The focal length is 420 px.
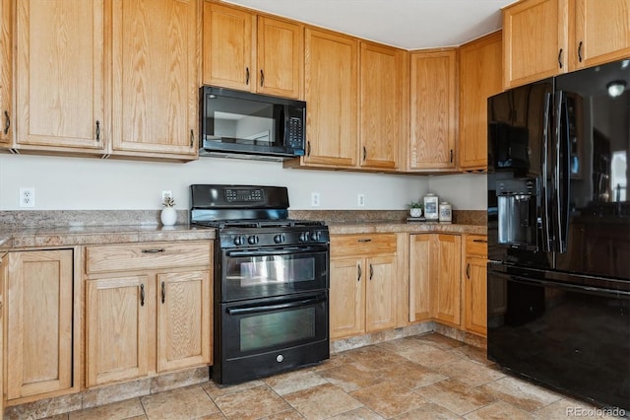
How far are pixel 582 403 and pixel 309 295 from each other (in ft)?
5.28

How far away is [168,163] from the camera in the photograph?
2881 millimetres

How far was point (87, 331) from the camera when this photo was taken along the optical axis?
2.15 m

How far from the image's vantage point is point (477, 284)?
120 inches

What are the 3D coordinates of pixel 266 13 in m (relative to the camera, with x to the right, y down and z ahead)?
(-0.34, -1.35, 2.90)

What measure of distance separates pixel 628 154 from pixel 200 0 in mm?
2553

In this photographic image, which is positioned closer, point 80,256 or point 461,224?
point 80,256

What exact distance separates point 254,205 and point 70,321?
4.60 feet

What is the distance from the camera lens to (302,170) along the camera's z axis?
11.2 ft

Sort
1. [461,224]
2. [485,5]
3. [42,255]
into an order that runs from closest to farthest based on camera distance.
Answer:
[42,255] < [485,5] < [461,224]

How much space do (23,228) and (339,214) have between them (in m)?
2.22

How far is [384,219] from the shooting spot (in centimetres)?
385

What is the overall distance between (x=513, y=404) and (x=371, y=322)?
1.11 metres

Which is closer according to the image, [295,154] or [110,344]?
[110,344]

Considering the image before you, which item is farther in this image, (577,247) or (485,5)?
(485,5)

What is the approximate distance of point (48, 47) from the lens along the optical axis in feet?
7.41

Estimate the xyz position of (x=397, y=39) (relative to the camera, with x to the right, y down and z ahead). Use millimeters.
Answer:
(659, -1362, 3379)

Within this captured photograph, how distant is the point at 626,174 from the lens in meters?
2.03

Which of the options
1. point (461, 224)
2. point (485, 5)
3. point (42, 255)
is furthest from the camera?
point (461, 224)

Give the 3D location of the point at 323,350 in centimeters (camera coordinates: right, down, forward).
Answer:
(6, 93, 279)

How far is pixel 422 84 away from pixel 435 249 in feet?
4.57

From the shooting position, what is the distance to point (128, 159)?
2719 mm

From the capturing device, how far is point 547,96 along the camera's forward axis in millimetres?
2354
